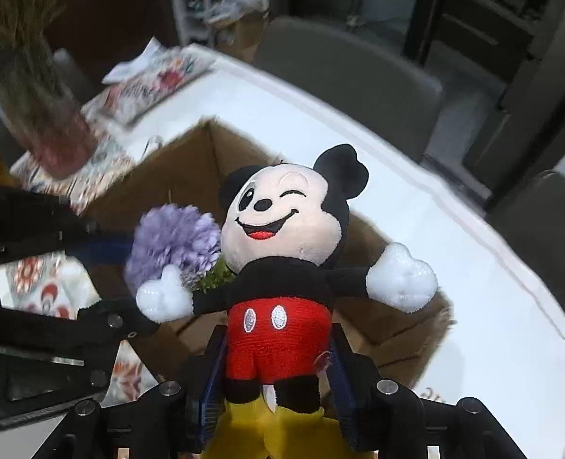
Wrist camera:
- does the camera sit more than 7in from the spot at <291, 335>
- No
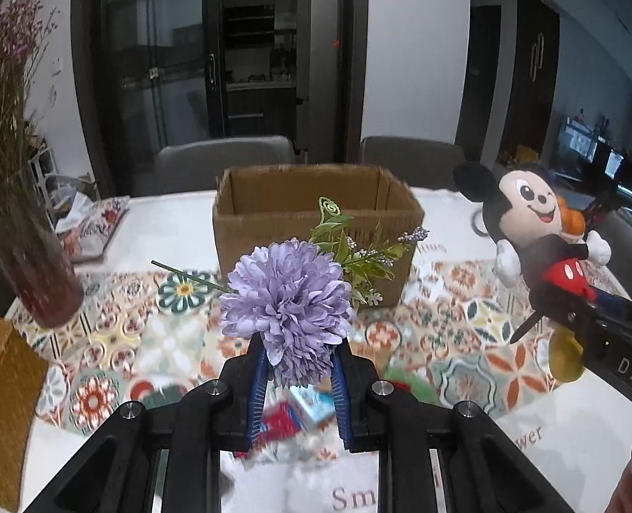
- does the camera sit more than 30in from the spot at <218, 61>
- Yes
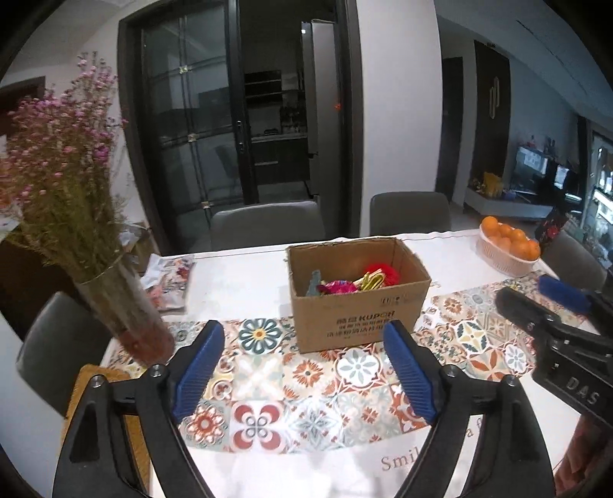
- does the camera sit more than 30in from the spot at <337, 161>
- Yes
